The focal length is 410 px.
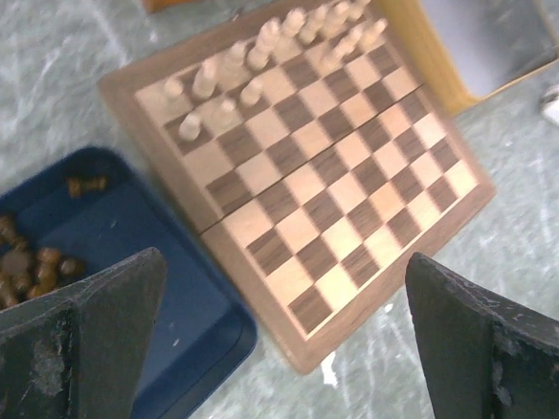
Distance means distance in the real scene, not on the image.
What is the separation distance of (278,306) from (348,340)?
0.289 ft

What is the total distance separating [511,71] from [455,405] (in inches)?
21.19

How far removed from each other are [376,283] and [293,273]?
0.08m

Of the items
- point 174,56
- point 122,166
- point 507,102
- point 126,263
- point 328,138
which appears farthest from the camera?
point 507,102

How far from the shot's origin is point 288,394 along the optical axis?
354 millimetres

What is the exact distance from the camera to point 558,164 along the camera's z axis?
1.699ft

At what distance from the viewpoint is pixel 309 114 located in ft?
1.25

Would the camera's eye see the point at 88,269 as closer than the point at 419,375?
Yes

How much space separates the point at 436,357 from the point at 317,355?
24.6 cm

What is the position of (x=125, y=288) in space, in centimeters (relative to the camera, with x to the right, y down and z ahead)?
(-4.3, 2.2, 11.7)

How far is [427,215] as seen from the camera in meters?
0.40

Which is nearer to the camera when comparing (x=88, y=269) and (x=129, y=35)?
(x=88, y=269)

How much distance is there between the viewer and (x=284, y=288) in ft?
1.13

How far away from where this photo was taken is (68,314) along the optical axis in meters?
0.09

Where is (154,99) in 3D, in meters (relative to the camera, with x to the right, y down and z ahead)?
(-0.100, -0.088, 0.337)

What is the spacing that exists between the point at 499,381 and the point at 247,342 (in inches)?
10.12

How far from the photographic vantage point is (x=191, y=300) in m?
0.34

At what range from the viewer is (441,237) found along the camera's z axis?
0.41 m

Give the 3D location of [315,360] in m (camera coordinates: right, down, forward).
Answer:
(0.030, 0.125, 0.342)

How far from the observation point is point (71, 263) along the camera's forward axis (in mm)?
301

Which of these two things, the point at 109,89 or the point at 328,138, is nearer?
the point at 109,89

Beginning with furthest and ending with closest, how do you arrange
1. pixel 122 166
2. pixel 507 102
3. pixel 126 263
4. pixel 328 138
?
pixel 507 102 → pixel 328 138 → pixel 122 166 → pixel 126 263

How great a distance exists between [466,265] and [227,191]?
0.28 m
